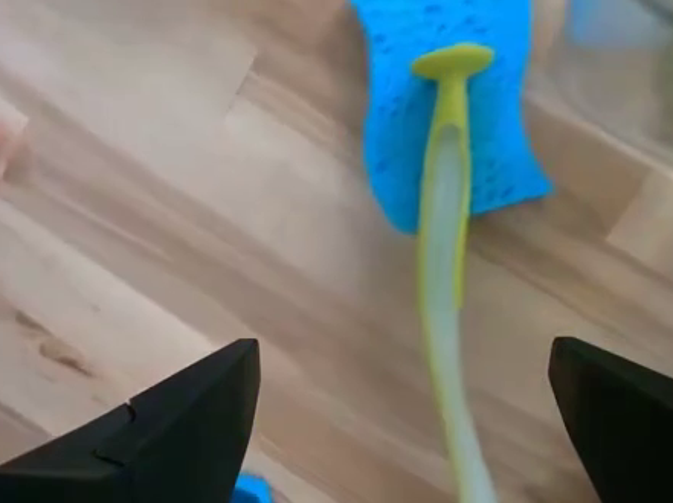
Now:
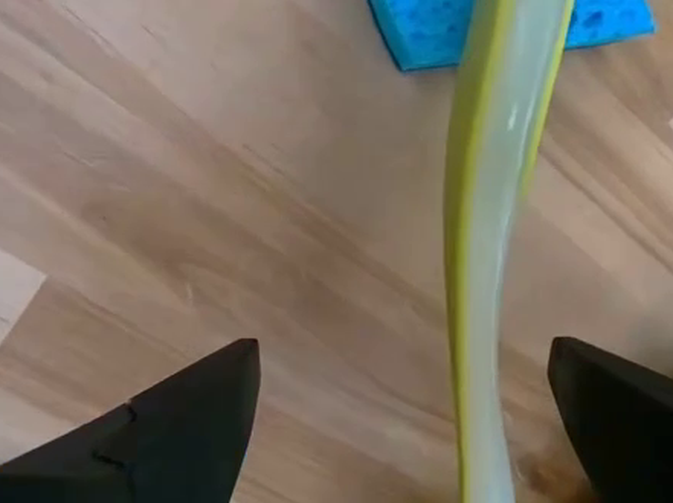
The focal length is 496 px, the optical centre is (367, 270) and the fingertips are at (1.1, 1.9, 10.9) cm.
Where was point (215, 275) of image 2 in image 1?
[310, 351]
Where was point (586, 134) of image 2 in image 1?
[540, 254]
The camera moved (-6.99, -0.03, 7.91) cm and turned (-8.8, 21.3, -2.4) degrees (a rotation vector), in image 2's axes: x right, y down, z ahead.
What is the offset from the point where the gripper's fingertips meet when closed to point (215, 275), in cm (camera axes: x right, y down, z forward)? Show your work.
Same point in image 1: (310, 351)
Lens distortion: small
Without the rotation = (310, 351) rotated by (8.8, -21.3, 2.4) degrees = (105, 271)
Disparity in x = 105 - 215 = -110 px
Pixels from centre = 105 - 367 = -262 px
Depth = (focal length * move right - pixels from centre * move ahead) / disparity = (496 * (-6.99) - (-262) * 7.91) / (-110) = (-3467.04 - (-2072.42)) / (-110) = -1394.62 / (-110) = 12.7 cm
Right of the camera = (x - centre x) * depth / focal length = (215 - 367) * 12.7 / 496 = -3.9 cm
Down from the camera = (y - centre y) * depth / focal length = (275 - 270) * 12.7 / 496 = 0.1 cm
From the fingertips = (right, down, depth) - fingertips = (-3.9, 0.1, 12.7) - (1.1, 1.9, 10.9) = (-5.0, -1.8, 1.8) cm
Between the fingers? no
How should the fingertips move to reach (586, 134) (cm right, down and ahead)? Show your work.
Same point in image 1: (540, 254)
Lens distortion: small
Without the rotation = (540, 254) rotated by (8.8, -21.3, 2.4) degrees = (352, 182)
Disparity in x = 352 - 586 = -234 px
Pixels from centre = 352 - 367 = -15 px
Depth = (focal length * move right - pixels from centre * move ahead) / disparity = (496 * (-6.99) - (-15) * 7.91) / (-234) = (-3467.04 - (-118.65)) / (-234) = -3348.39 / (-234) = 14.3 cm
Right of the camera = (x - centre x) * depth / focal length = (586 - 367) * 14.3 / 496 = 6.3 cm
Down from the camera = (y - centre y) * depth / focal length = (134 - 270) * 14.3 / 496 = -3.9 cm
From the fingertips = (right, down, depth) - fingertips = (6.3, -3.9, 14.3) - (1.1, 1.9, 10.9) = (5.2, -5.8, 3.4) cm
Between the fingers? no
